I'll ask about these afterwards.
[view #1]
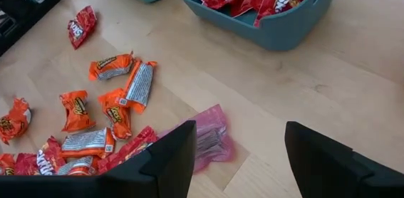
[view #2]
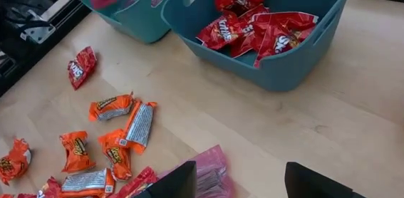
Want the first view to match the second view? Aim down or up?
Up.

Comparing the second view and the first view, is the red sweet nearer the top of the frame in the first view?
Yes.

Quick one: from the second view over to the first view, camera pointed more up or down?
Down.

